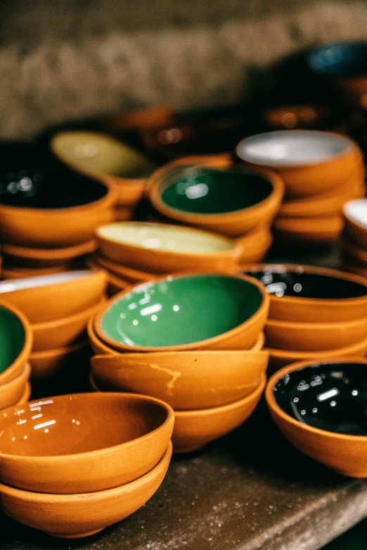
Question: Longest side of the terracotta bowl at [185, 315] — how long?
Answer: 13.9 cm.

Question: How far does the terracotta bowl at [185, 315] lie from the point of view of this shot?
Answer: 77.9 cm.

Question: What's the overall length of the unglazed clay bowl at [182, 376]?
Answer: 11.7 cm.

